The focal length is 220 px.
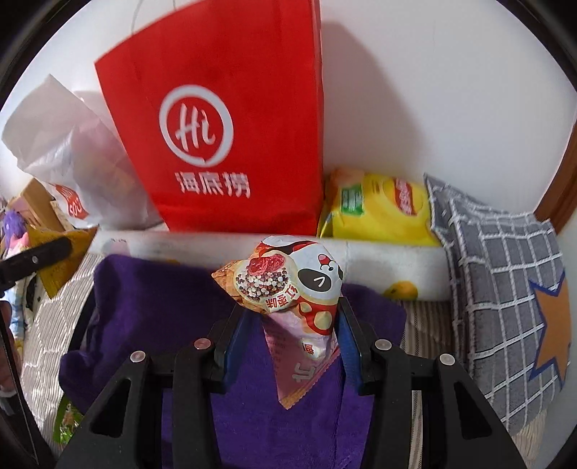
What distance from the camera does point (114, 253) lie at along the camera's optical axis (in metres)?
0.229

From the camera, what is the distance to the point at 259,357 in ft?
0.598

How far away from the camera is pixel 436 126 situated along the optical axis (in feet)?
0.700

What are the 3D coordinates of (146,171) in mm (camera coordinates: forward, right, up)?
(217, -179, 91)

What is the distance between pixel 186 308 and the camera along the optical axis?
212mm

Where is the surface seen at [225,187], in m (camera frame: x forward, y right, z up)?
(0.215, -0.069, 0.060)

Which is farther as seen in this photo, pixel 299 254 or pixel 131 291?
pixel 131 291

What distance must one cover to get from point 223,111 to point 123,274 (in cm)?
23.2

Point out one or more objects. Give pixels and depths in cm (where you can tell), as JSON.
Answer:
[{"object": "purple cloth", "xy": [152, 307], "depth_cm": 21.3}, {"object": "grey checked cushion", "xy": [498, 289]}, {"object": "yellow chip bag", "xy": [379, 206], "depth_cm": 24.3}, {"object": "red bag", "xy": [224, 126], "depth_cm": 16.2}]

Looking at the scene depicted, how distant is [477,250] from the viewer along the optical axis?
157 millimetres

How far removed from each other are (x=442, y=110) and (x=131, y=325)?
46.2cm

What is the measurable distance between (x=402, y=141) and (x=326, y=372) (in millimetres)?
284

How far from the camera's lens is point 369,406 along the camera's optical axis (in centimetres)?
12.7

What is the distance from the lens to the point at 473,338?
12.8 centimetres

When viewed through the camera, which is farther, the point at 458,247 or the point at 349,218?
the point at 349,218

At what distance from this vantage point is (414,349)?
18.2 centimetres

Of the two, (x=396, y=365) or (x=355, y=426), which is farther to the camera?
(x=355, y=426)

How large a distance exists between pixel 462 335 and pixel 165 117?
1.144ft
